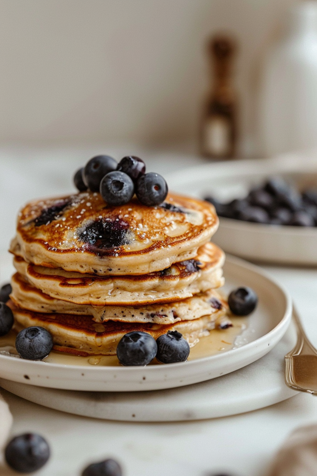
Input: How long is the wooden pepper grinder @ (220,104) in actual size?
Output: 5.4 in.
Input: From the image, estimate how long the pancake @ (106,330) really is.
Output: 3.5 in.
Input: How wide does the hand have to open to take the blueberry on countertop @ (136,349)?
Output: 0.7 in.
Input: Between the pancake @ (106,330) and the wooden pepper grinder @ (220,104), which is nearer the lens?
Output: The pancake.
